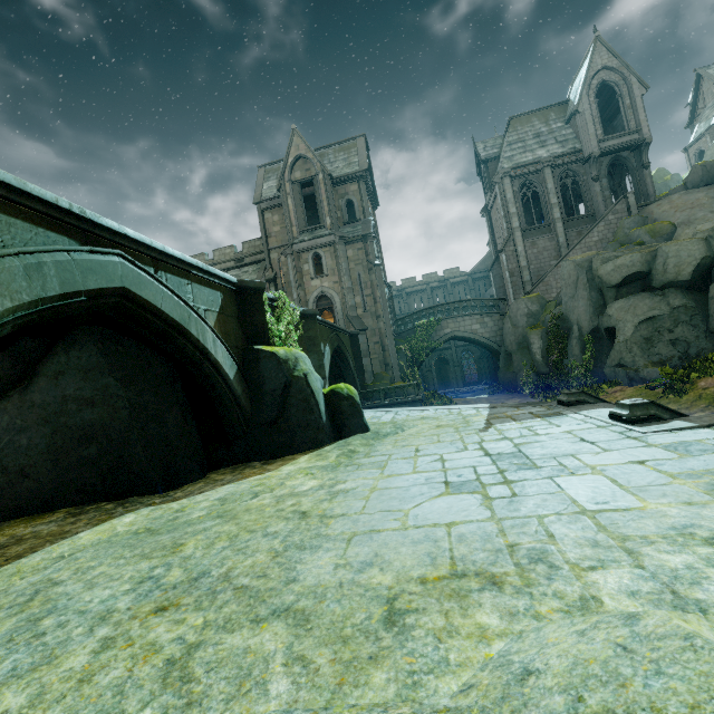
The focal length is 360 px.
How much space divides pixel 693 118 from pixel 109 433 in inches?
3239

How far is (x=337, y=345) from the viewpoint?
65.9ft

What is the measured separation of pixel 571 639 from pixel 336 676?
4.19 ft

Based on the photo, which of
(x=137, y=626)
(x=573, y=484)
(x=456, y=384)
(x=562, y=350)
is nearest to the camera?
(x=137, y=626)

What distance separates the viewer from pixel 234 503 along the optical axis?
19.1 ft

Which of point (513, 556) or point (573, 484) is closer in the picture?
point (513, 556)

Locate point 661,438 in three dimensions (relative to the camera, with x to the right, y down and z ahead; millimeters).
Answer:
(4580, 1235, 5379)

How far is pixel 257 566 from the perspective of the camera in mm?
3537

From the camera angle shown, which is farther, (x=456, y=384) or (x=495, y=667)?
(x=456, y=384)

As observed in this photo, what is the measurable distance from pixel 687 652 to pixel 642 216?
32677 mm

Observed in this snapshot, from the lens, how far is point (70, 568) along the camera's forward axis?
4273 millimetres

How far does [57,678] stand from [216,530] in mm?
2330

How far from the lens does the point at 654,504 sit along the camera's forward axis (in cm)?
339

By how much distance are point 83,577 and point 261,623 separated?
272 cm

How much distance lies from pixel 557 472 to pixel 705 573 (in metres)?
2.39

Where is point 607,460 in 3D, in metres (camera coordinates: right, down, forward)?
(3.40, 1.40, 4.85)

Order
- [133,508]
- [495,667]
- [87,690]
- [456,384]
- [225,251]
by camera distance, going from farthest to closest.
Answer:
[456,384], [225,251], [133,508], [87,690], [495,667]

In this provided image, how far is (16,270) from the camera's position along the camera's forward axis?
4457mm

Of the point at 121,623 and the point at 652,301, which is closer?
the point at 121,623

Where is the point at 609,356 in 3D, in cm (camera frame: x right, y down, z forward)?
(1290, -3, 1822)

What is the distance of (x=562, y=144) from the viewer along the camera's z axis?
30.7 metres

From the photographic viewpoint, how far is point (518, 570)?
2.73 m

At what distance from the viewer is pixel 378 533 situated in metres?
3.79
